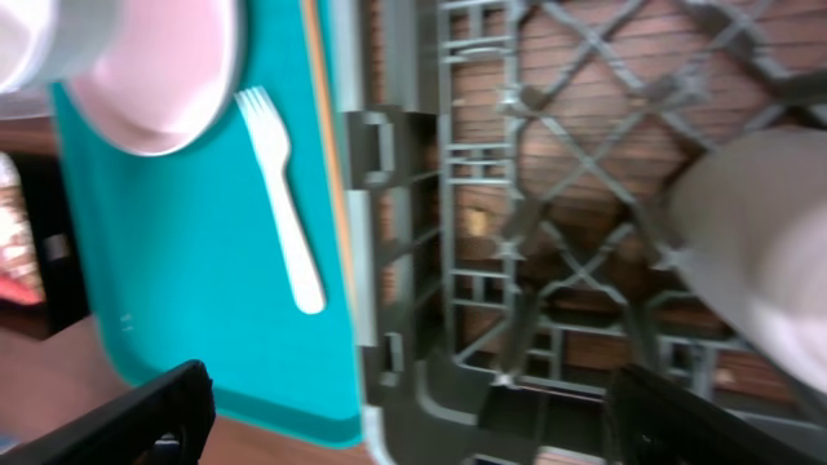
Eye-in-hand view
Looking at this frame, should the TCP go left to align with the white fork at [268, 133]?
Yep.
How far is the white fork at [268, 133] from where the picture was taken?
Roughly 28 centimeters from the viewpoint.
